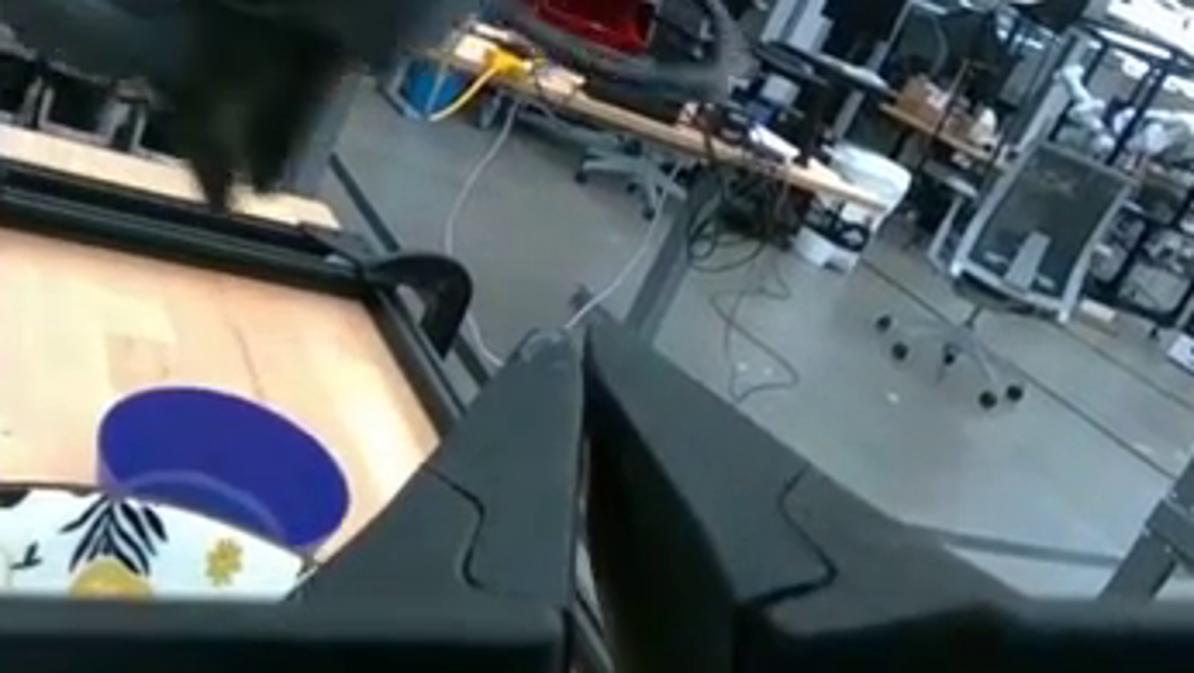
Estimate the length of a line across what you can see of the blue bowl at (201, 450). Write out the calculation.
Physical size ~ 11.9 cm
Edge pixels: (106, 420), (345, 499)
Apparent size = sqrt((345 - 106)**2 + (499 - 420)**2) = 252 px
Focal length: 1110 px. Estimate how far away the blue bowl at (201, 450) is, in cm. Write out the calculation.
Distance = focal length * physical size / apparent size = 1110 * 11.9 / 252 = 52.4 cm
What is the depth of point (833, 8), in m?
5.410
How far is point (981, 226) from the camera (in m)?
4.356
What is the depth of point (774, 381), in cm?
362.8
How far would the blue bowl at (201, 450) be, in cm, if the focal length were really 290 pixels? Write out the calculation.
Distance = focal length * physical size / apparent size = 290 * 11.9 / 252 = 13.7 cm
